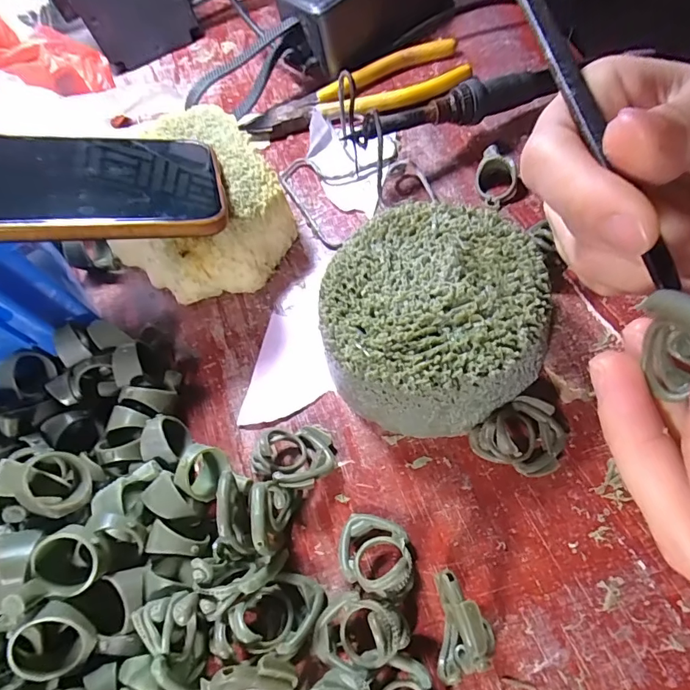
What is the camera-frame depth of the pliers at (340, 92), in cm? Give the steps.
Edge pixels: (241, 128), (457, 48)
True size across the view ≈ 15.8 cm
Size in the image = √((457 - 241)² + (128 - 48)²) = 230 px
Focal length ≈ 450 px
Distance = focal length · true size / size in the image = 450 · 15.8 / 230 = 30.9 cm
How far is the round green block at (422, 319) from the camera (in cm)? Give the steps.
Edge pixels: (434, 201), (434, 438)
True size across the view ≈ 11.2 cm
Size in the image = 438 - 201 = 237 px
Distance = focal length · true size / size in the image = 450 · 11.2 / 237 = 21.3 cm
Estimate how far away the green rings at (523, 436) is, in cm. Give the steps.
Edge pixels: (468, 436), (567, 436)
True size across the view ≈ 4.4 cm
Size in the image = 567 - 468 = 99 px
Distance = focal length · true size / size in the image = 450 · 4.4 / 99 = 20.0 cm
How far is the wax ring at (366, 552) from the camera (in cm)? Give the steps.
Edge pixels: (377, 516), (377, 597)
True size across the view ≈ 3.4 cm
Size in the image = 597 - 516 = 81 px
Distance = focal length · true size / size in the image = 450 · 3.4 / 81 = 18.9 cm
